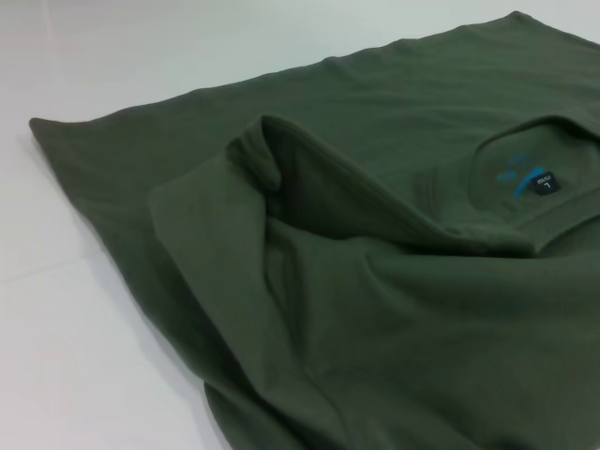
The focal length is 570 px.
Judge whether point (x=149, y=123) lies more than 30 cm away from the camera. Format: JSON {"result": true}
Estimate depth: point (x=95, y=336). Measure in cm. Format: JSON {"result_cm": 26.7}
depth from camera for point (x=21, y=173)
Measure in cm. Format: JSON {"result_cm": 38.5}
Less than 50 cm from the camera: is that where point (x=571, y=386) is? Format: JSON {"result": true}
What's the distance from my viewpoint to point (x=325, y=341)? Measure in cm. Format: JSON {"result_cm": 25.7}
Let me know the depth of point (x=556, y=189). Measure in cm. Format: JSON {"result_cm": 35.2}
